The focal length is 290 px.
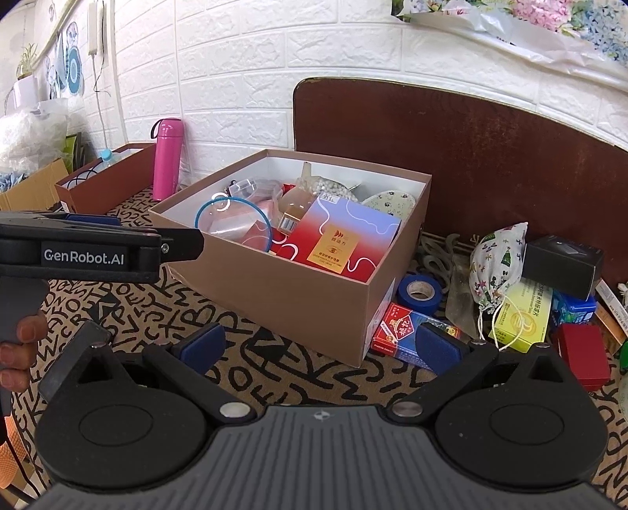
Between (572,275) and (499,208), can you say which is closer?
(572,275)

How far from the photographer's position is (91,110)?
29.30 inches

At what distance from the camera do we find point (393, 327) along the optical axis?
0.301m

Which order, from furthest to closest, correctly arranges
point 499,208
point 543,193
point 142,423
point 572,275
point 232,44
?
point 232,44 → point 499,208 → point 543,193 → point 572,275 → point 142,423

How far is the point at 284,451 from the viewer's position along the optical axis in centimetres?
4.5

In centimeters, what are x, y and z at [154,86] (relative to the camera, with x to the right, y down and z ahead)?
(-42.7, -42.6, 56.7)

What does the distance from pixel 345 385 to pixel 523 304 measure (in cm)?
23.0

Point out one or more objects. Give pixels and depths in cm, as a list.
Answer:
- card pack (396, 330): 29.9 cm
- brown cardboard box (274, 301): 28.2 cm
- pink bottle (167, 157): 58.2 cm
- red-and-blue carton (345, 235): 30.5 cm

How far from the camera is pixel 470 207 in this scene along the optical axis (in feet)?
1.281

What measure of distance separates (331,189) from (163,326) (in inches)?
11.00

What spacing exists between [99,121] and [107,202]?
0.469m

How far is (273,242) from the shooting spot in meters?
0.357

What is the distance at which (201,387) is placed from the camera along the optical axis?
0.064m

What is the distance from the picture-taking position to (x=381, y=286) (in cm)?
25.3

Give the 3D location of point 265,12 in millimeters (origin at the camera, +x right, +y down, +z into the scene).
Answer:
(-97, -414, 370)

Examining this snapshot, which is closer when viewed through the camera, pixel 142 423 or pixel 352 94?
pixel 142 423

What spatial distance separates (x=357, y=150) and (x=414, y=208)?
0.572ft

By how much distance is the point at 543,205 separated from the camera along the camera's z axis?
1.075ft
